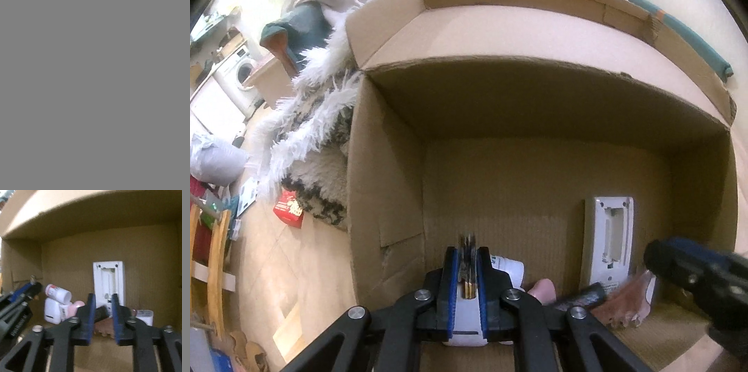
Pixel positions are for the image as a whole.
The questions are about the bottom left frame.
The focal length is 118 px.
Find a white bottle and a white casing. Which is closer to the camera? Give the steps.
White bottle: pixel (58, 295), depth ≈ 19.9 cm
White casing: pixel (108, 282), depth ≈ 17.2 cm
Compare the depths: 17.2 < 19.9
Closer to the camera: white casing
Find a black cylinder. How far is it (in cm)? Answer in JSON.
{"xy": [102, 314], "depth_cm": 14.5}
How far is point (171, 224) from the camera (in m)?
0.145
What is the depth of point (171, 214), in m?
0.109
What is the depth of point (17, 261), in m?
0.180
